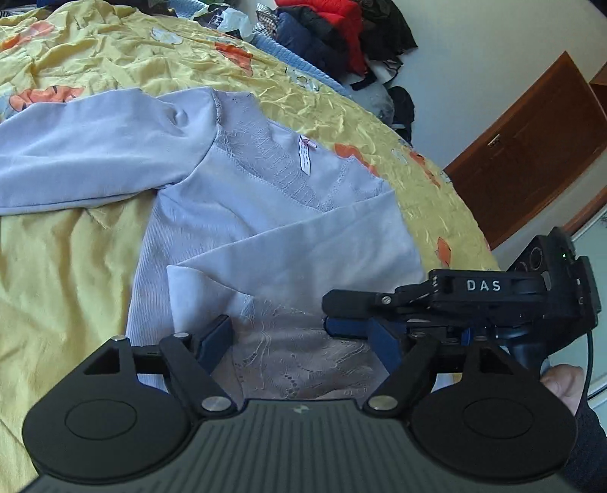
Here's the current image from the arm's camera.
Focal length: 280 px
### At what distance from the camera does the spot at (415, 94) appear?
That's 70.9 in.

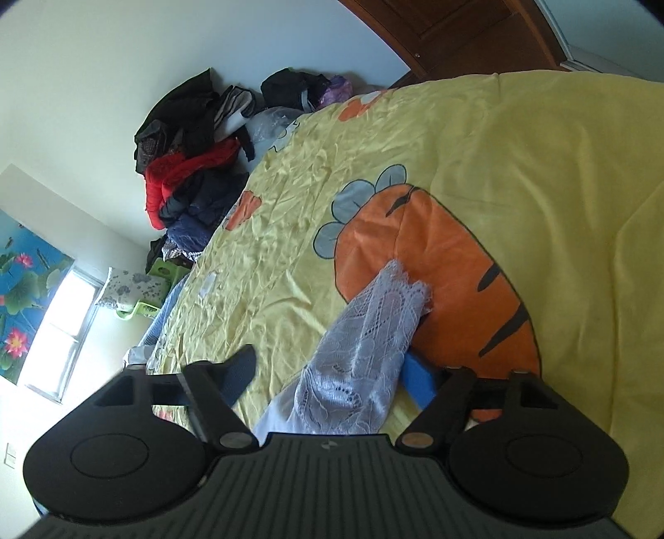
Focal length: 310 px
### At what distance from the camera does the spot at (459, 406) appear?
That's 2.7 in.

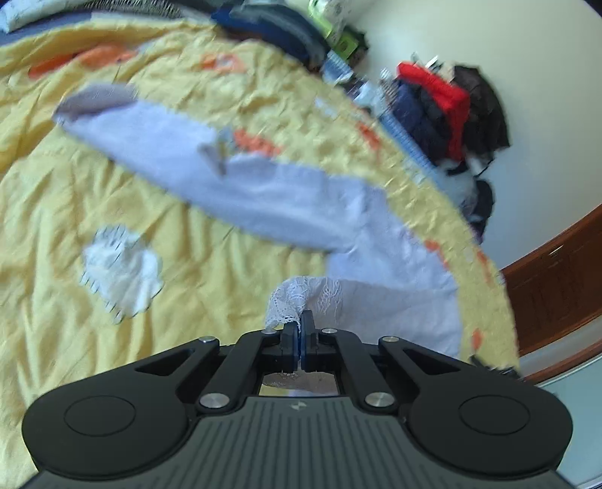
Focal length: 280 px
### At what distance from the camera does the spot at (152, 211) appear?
That's 8.4 in.

